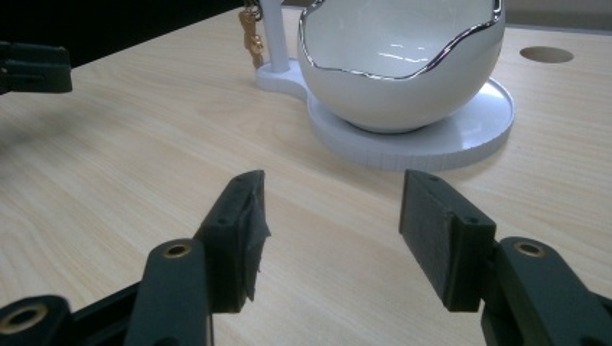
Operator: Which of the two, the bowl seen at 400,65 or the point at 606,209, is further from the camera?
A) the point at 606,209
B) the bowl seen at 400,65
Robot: B) the bowl seen at 400,65
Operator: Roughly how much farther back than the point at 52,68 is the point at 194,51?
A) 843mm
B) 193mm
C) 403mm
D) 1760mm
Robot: B) 193mm
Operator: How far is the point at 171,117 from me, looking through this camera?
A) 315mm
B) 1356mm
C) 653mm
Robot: A) 315mm
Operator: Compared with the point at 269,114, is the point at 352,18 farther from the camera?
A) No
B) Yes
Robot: A) No
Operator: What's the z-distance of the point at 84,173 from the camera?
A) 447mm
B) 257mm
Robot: B) 257mm
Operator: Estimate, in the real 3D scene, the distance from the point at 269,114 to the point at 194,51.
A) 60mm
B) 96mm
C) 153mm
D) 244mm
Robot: D) 244mm
